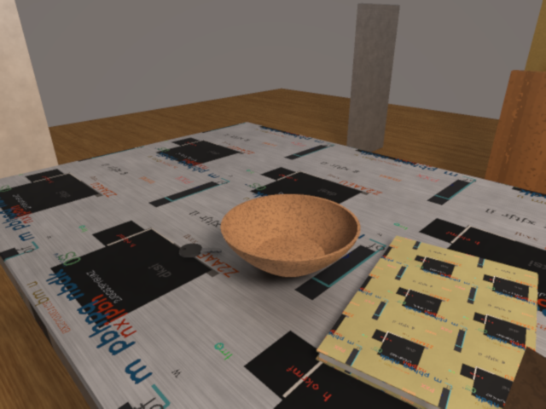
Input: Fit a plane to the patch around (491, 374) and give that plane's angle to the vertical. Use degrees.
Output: Approx. 90 deg
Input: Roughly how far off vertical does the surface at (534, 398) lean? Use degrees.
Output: Approx. 0 deg
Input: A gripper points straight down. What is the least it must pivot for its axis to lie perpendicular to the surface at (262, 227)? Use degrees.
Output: Approx. 45 deg
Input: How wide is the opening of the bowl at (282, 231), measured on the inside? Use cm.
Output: Approx. 13.2 cm
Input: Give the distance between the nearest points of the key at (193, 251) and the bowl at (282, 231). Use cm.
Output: Approx. 2.8 cm
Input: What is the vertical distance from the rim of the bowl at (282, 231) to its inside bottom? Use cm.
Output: Approx. 3.7 cm
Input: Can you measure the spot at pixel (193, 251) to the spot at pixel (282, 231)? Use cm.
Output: Approx. 10.1 cm
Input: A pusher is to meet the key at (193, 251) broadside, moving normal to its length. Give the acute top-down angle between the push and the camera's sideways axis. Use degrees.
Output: Approx. 87 deg
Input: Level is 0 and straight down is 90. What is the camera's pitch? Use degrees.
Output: Approx. 26 deg
